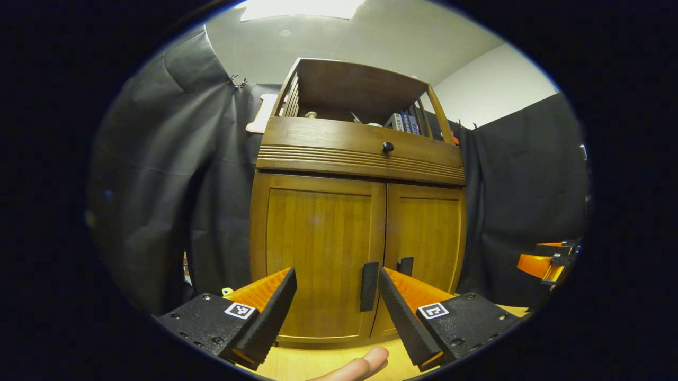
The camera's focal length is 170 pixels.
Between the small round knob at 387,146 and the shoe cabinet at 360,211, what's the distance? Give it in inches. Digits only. 6.7
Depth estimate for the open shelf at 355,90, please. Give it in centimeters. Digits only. 61.0
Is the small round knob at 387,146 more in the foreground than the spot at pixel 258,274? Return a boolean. False
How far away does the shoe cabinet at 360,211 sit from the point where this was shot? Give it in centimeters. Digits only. 33.0
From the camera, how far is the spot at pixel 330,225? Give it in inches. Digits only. 12.4
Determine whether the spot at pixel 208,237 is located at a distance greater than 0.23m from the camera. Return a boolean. True
